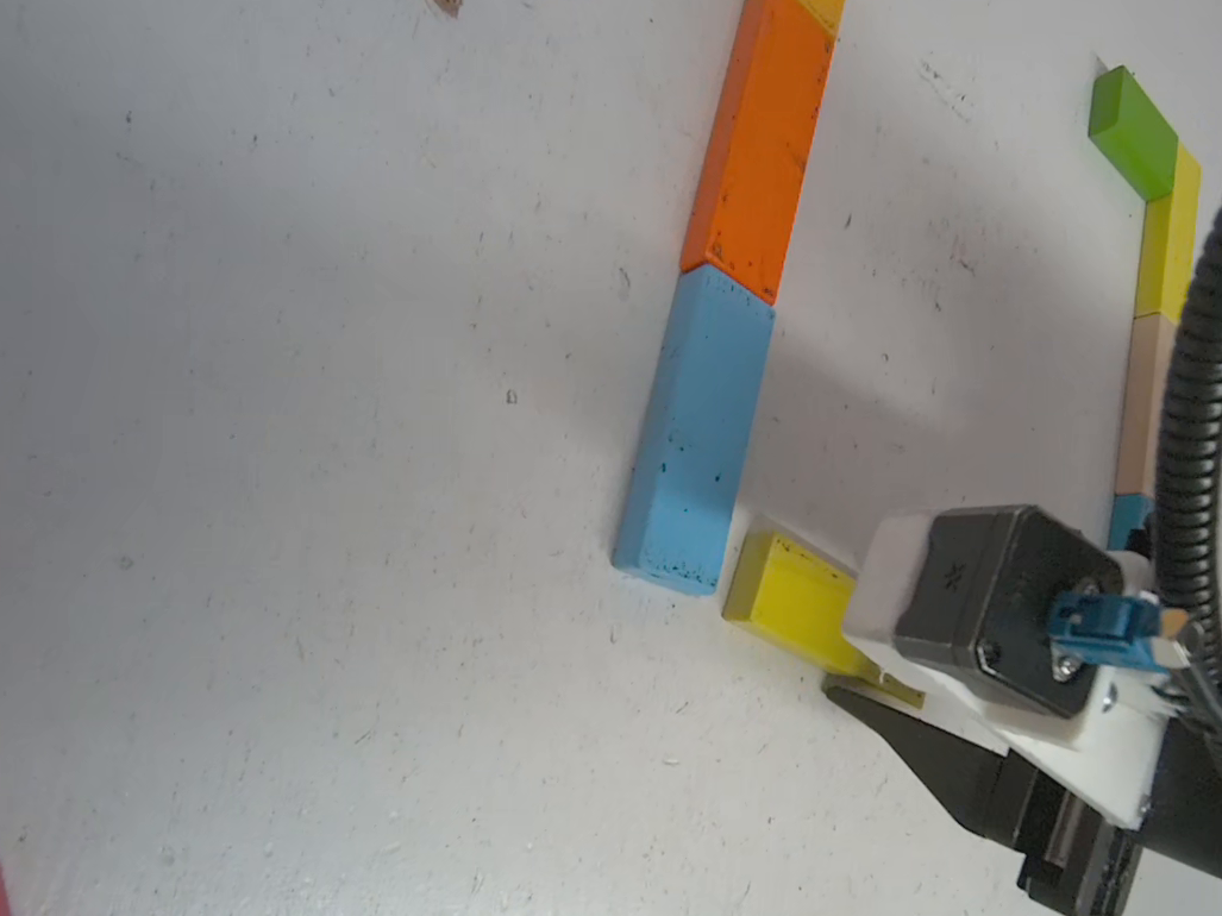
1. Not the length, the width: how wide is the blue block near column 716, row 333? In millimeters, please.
Just about 32 mm.
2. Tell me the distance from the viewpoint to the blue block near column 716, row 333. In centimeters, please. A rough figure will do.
About 24 cm.
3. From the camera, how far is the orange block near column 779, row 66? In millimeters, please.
Around 250 mm.
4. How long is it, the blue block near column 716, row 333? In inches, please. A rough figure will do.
Best guess, 3 in.
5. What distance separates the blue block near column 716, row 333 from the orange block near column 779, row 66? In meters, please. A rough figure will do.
roughly 0.09 m
